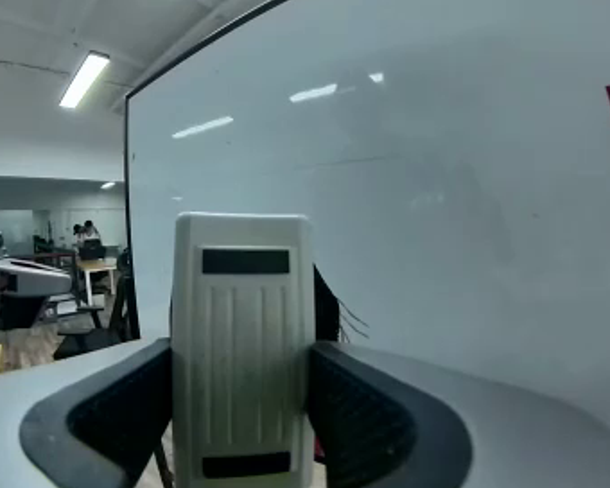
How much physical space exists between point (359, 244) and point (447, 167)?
0.162 metres

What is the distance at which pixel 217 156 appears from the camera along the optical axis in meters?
0.512

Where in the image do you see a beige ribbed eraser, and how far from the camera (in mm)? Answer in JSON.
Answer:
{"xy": [241, 354], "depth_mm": 102}

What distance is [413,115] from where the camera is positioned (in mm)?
360

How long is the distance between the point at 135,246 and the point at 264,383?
2.415 ft

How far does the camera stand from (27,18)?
134.5 centimetres

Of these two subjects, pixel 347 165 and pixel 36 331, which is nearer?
pixel 347 165

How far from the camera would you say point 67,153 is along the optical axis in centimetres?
313.6

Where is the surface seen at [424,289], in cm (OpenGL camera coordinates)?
(16.7, -6.5, -38.3)

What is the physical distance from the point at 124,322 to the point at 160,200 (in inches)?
66.47

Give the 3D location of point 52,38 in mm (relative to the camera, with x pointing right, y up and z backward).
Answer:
(-2910, 2475, -1774)

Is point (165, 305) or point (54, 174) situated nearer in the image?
point (165, 305)

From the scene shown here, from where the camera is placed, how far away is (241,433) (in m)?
0.101

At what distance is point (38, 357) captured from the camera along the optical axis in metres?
1.811

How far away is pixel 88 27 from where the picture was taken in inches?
73.96

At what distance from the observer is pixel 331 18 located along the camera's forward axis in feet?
1.248

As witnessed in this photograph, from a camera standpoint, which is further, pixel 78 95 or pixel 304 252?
pixel 78 95

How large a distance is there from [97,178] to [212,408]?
5.125 m
